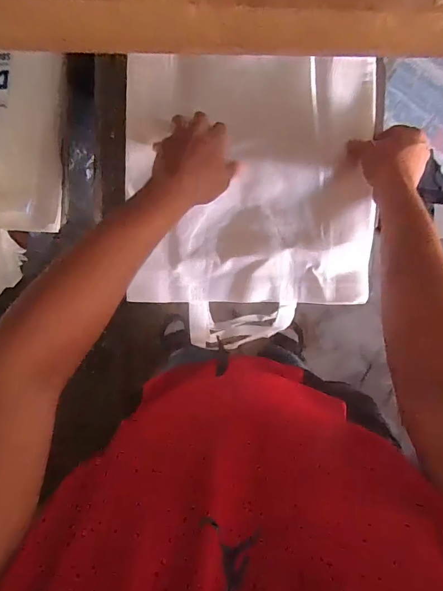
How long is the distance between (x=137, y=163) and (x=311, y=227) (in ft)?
0.84

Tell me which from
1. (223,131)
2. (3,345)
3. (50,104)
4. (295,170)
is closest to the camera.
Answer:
(3,345)

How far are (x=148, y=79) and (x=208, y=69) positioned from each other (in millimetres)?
81

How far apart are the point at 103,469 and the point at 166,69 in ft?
1.60

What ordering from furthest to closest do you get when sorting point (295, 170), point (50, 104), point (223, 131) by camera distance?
1. point (50, 104)
2. point (295, 170)
3. point (223, 131)

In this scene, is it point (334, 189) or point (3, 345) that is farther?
point (334, 189)

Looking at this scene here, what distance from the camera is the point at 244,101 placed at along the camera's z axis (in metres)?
0.50

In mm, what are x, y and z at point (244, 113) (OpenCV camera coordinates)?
(30, -246, 506)

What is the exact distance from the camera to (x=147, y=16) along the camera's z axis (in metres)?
0.16

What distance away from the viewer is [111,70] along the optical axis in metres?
0.62

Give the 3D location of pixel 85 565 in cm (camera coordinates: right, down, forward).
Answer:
(-7.1, 14.0, 18.3)

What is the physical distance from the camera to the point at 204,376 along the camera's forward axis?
0.48 metres

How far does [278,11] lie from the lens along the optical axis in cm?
15.2

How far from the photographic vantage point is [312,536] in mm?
223

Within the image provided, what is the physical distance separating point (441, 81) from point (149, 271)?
57.6cm

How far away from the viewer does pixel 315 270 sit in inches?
20.50

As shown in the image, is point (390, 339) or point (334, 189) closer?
point (390, 339)

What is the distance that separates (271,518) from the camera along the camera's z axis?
9.21 inches

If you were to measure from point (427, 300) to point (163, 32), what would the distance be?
1.044ft

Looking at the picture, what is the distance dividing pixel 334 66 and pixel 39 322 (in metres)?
0.50

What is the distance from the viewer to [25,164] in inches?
22.56

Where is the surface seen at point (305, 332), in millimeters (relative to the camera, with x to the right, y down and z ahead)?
(315, 140, 1381)

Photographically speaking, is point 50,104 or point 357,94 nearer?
point 357,94
